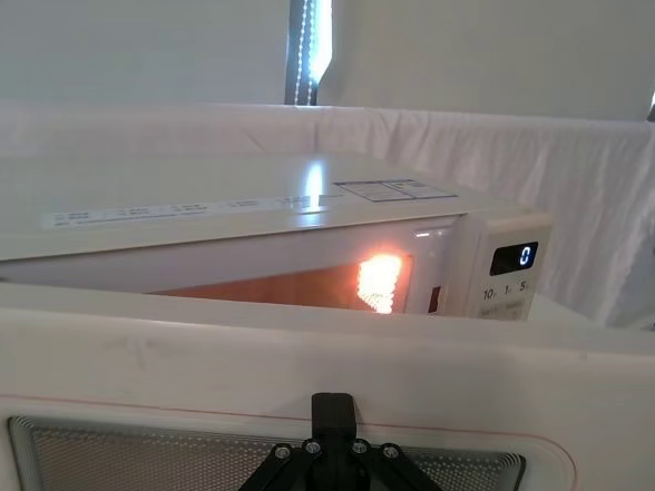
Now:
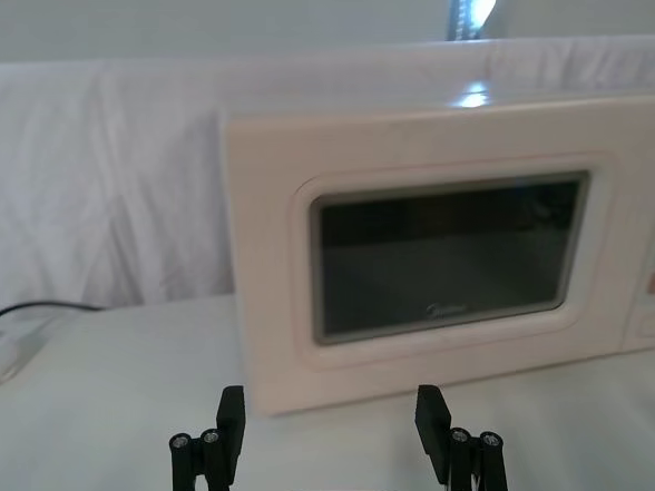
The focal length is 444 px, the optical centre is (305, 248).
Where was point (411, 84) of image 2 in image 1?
[235, 148]
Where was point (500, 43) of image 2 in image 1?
[330, 111]
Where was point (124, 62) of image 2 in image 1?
out of view
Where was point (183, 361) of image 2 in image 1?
out of view
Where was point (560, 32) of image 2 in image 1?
[392, 95]
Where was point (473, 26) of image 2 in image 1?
[311, 81]
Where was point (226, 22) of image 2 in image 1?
[18, 47]
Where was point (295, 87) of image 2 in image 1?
[92, 147]
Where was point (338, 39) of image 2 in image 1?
[164, 80]
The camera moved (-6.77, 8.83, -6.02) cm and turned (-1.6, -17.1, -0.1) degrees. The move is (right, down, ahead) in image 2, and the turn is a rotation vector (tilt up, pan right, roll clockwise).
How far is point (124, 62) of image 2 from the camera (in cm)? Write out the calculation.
Match in image 1: out of view, so can't triangulate
Depth by eye ≈ 54.8 cm
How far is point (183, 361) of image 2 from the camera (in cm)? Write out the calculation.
Match in image 1: out of view, so can't triangulate
Depth by eye ≈ 46.0 cm
